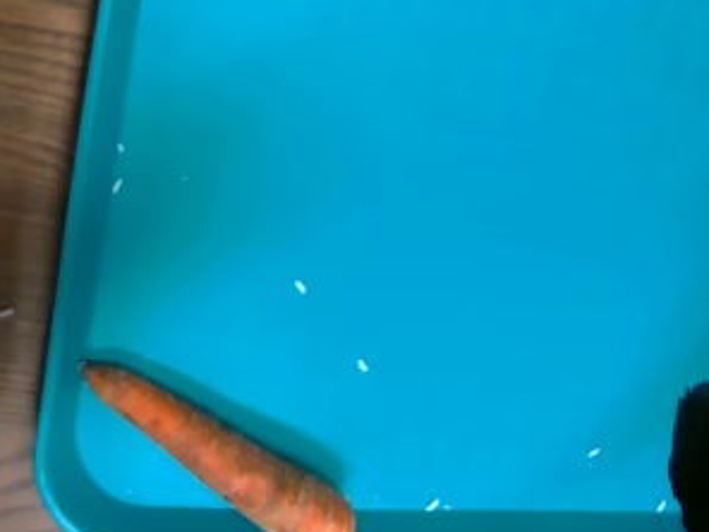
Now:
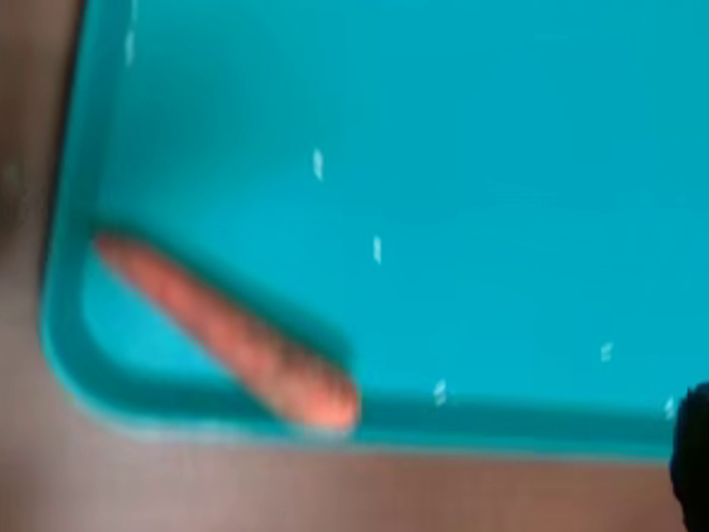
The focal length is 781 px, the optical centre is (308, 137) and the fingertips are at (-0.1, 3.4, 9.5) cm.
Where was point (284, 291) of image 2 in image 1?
[273, 413]
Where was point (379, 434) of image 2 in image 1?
out of view
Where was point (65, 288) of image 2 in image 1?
[60, 426]
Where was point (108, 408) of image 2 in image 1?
out of view
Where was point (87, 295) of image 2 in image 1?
[81, 433]
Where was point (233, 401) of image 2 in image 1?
out of view
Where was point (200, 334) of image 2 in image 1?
[192, 463]
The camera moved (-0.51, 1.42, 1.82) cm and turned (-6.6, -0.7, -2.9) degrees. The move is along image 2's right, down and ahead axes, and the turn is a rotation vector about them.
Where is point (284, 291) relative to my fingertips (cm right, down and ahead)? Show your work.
Match in image 1: (273, 413)
Lens distortion: small, but the shift is too small to rely on once the turn is undone
Depth by eye ≈ 30.9 cm
Right of the camera = (x - centre x) × depth / focal length = (284 - 308) × 30.9 / 781 = -0.9 cm
Down from the camera = (y - centre y) × depth / focal length = (291 - 137) × 30.9 / 781 = 6.1 cm
Offset = (right, down, depth) - fingertips = (-0.9, 6.1, 30.9) - (-0.1, 3.4, 9.5) = (-0.8, 2.7, 21.4) cm
Between the fingers? no
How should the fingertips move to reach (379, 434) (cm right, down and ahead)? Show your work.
Match in image 1: out of view, so can't triangulate
Depth by eye ≈ 32.4 cm
Right of the camera = (x - centre x) × depth / focal length = (379 - 308) × 32.4 / 781 = 2.9 cm
Down from the camera = (y - centre y) × depth / focal length = (434 - 137) × 32.4 / 781 = 12.3 cm
Offset = (right, down, depth) - fingertips = (2.9, 12.3, 32.4) - (-0.1, 3.4, 9.5) = (3.0, 8.9, 22.9) cm
Between the fingers? no
